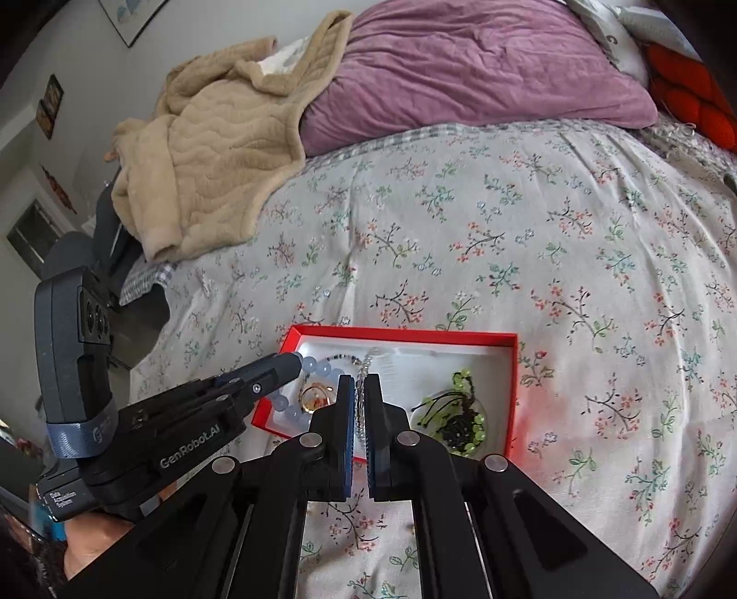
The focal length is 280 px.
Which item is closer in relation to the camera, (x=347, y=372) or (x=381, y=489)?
(x=381, y=489)

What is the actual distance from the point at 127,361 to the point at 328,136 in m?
1.595

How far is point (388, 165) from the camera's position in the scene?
37.0 cm

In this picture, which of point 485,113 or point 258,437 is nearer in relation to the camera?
point 258,437

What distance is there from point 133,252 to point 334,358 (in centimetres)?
127.1

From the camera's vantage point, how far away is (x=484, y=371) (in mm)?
168

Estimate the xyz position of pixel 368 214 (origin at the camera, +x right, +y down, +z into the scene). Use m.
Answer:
(0.010, -0.120, 0.338)

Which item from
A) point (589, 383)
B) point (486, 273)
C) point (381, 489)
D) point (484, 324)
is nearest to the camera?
point (381, 489)

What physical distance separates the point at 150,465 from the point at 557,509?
0.142 metres

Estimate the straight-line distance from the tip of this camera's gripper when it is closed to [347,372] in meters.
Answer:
0.087

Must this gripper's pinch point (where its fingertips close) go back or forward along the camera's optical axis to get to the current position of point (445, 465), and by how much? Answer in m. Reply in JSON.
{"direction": "back", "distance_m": 0.065}

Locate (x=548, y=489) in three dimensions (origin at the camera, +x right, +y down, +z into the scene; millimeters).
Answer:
(124, 117, 127)

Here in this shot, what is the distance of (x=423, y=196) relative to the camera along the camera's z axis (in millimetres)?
312

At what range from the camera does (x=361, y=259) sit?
324 mm

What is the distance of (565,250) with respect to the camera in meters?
0.221

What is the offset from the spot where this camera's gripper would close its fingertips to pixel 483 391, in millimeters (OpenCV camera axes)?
(76, 13, 31)

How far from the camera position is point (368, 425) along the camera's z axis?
8.6cm

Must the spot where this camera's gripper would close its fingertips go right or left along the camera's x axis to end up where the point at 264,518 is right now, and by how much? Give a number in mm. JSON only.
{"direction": "left", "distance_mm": 22}

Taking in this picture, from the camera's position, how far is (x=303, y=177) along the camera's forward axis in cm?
47.3

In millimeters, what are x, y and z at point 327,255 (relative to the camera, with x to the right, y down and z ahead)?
(-43, -74, 361)

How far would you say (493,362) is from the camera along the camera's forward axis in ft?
0.550

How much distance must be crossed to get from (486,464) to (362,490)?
0.154 m

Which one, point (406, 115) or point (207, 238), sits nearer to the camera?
point (406, 115)

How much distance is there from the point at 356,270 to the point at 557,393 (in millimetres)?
242

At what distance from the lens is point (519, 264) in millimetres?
238

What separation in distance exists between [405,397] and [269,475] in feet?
0.456

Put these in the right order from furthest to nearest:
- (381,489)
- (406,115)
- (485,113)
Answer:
(406,115), (485,113), (381,489)
